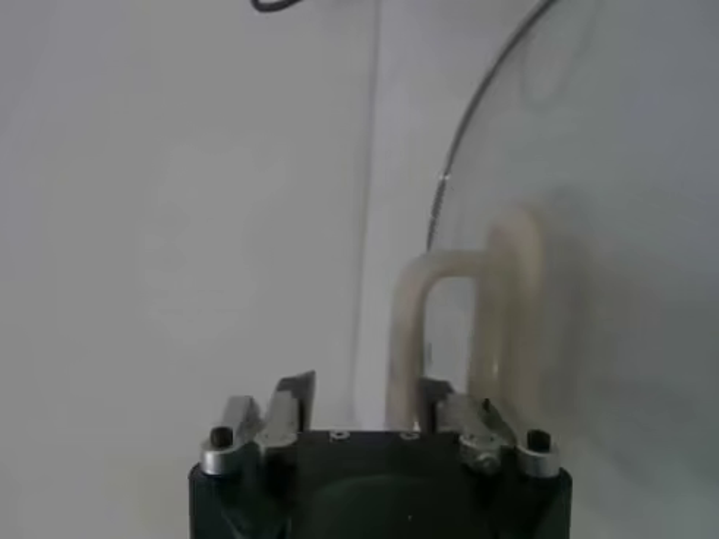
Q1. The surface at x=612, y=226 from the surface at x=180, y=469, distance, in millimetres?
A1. 505 mm

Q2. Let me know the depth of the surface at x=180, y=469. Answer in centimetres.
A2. 51.1 cm

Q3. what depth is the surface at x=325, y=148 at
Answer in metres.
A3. 0.463 m

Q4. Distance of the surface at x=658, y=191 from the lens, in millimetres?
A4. 139 mm

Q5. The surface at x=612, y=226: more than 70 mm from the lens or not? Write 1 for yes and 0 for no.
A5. 1

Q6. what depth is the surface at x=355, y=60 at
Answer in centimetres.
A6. 44.9 cm

